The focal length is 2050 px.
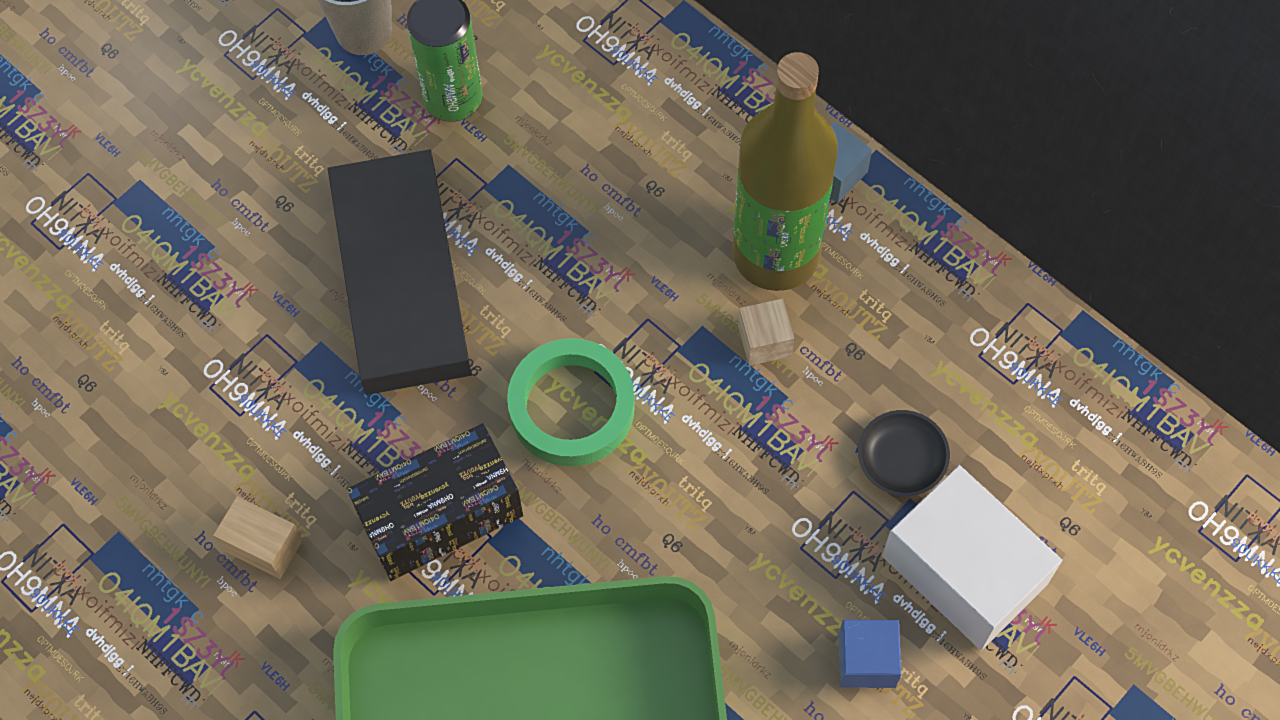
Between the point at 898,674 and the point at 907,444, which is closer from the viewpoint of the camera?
the point at 898,674

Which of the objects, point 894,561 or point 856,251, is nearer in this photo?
point 894,561

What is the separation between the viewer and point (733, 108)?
5.958ft

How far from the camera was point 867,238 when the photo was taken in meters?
1.765

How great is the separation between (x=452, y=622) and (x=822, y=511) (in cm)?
31.3

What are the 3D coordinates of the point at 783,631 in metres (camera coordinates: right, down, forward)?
(0.114, 0.217, 1.632)

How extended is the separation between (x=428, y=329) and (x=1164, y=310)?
0.971 metres

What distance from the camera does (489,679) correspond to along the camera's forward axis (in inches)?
63.61

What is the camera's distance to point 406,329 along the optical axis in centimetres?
169.9

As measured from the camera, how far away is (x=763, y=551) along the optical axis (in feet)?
5.438

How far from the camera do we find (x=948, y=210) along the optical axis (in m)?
1.775

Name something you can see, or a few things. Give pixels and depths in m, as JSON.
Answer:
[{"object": "block", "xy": [869, 654], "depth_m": 1.579}]

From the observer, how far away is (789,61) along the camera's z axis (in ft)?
4.878

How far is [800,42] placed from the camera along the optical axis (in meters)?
2.462

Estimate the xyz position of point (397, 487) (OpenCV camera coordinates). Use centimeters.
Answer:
(-19.1, 10.0, 161.1)

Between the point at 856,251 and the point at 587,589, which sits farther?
the point at 856,251

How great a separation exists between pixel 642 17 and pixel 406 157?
0.857ft

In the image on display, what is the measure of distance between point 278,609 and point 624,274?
40.5 cm
